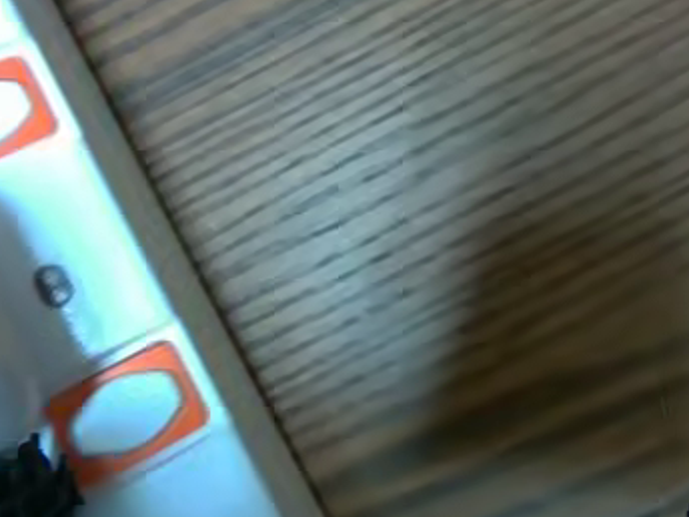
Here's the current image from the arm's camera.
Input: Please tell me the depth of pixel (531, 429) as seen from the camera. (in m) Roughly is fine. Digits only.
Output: 0.12
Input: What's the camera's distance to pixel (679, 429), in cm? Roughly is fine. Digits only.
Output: 11
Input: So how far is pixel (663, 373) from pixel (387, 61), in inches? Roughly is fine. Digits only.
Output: 3
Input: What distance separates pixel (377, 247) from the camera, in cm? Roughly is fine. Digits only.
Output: 12
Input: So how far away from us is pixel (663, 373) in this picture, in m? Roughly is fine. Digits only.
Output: 0.11
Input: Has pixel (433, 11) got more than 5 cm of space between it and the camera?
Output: yes
